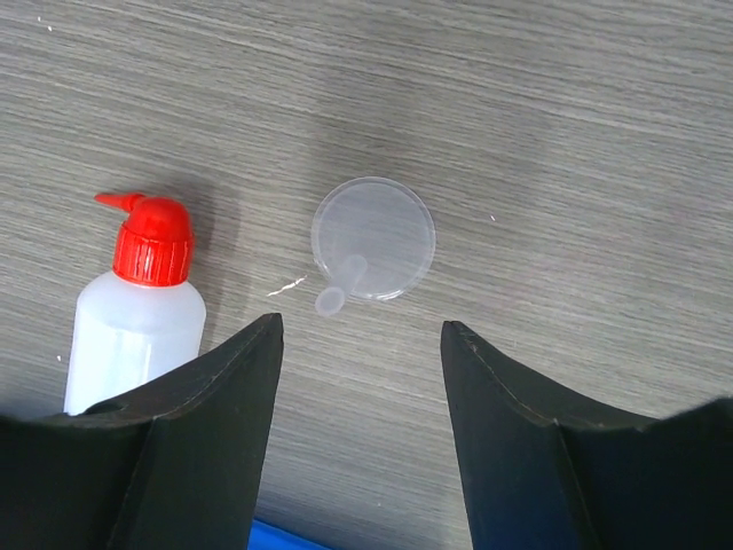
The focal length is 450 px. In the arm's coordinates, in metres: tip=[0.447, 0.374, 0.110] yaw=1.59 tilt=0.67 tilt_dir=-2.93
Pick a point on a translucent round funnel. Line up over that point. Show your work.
Translucent round funnel: at (372, 235)
Spot straight below the gripper: (388, 273)
Error right in the image: about -0.008 m
Error up in the image: about 0.019 m
Image right, in the arm's axes = (cos(yaw), sin(yaw)) = (cos(1.59), sin(1.59)) = (-0.019, 1.000)
Image up, in the arm's axes = (-sin(yaw), cos(yaw)) = (-1.000, -0.019)
Move = error right * image right + error up * image up = -0.008 * (-0.019, 1.000) + 0.019 * (-1.000, -0.019) = (-0.019, -0.008) m
New position = tip + move = (0.447, 0.374) + (-0.019, -0.008) = (0.428, 0.366) m
Distance to move = sqrt((-0.019)^2 + (-0.008)^2) = 0.021 m
Lined up already (within 0.02 m)? 0.021 >= 0.02, so no
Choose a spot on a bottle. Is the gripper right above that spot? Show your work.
Bottle: at (141, 315)
Spot straight below the gripper: (388, 273)
Error right in the image: about -0.107 m
Error up in the image: about -0.014 m
Image right, in the arm's axes = (cos(yaw), sin(yaw)) = (cos(1.59), sin(1.59)) = (-0.019, 1.000)
Image up, in the arm's axes = (-sin(yaw), cos(yaw)) = (-1.000, -0.019)
Move = error right * image right + error up * image up = -0.107 * (-0.019, 1.000) + (-0.014) * (-1.000, -0.019) = (0.016, -0.107) m
New position = tip + move = (0.447, 0.374) + (0.016, -0.107) = (0.463, 0.267) m
Distance to move = sqrt(0.016^2 + (-0.107)^2) = 0.108 m
Lined up (within 0.02 m)? 0.108 >= 0.02, so no
